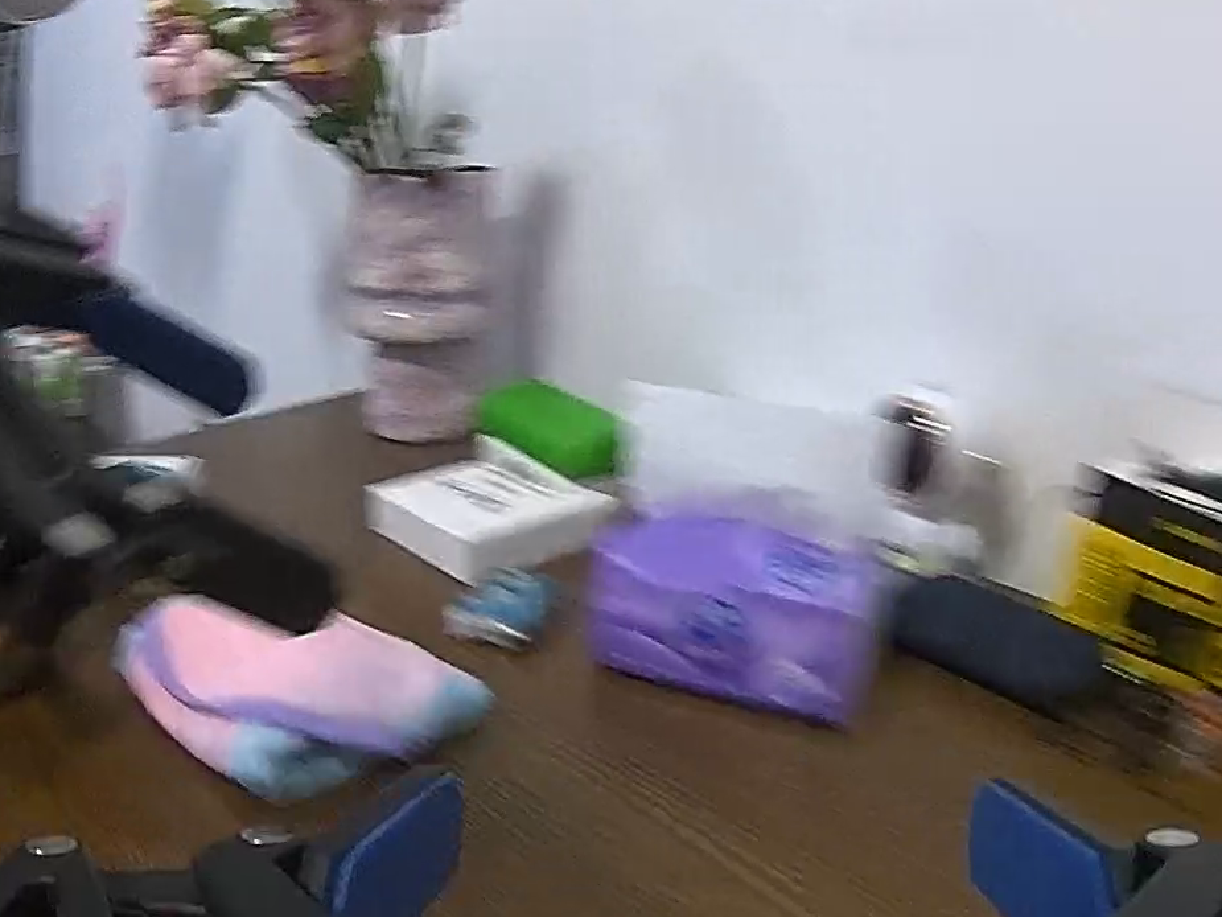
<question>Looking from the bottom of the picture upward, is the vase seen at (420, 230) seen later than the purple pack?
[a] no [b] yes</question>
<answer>[b]</answer>
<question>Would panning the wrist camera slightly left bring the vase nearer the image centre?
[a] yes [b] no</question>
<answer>[a]</answer>
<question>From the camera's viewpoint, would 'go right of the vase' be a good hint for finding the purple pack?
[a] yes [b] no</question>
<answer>[a]</answer>
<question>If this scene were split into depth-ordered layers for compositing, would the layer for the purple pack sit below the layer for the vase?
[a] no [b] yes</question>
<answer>[a]</answer>
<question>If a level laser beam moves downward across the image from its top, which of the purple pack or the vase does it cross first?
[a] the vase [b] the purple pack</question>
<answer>[a]</answer>
